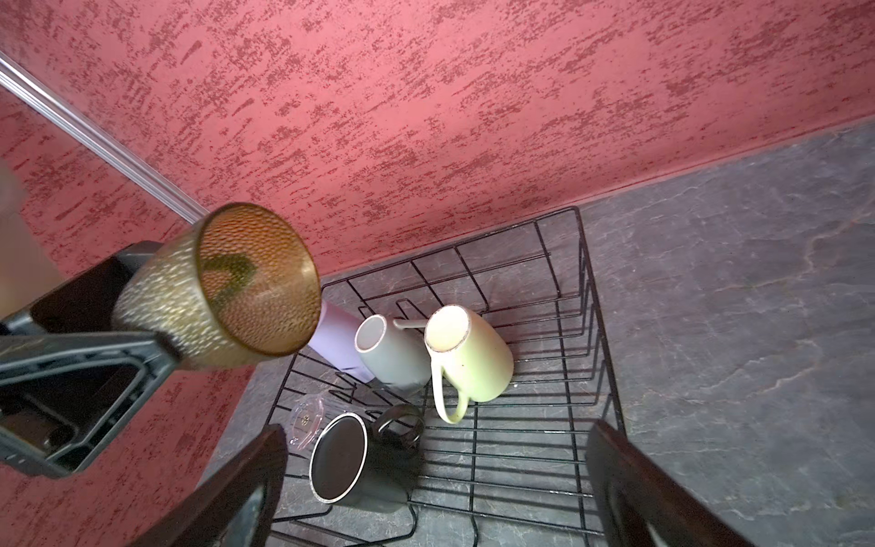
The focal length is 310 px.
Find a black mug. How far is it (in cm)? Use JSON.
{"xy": [366, 460], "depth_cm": 30.7}
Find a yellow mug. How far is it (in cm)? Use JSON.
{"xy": [469, 352], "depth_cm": 32.2}
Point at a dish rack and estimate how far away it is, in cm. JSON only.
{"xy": [502, 479], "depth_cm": 34.4}
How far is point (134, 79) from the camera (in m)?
0.514
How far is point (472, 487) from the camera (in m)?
0.352
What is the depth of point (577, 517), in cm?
29.4
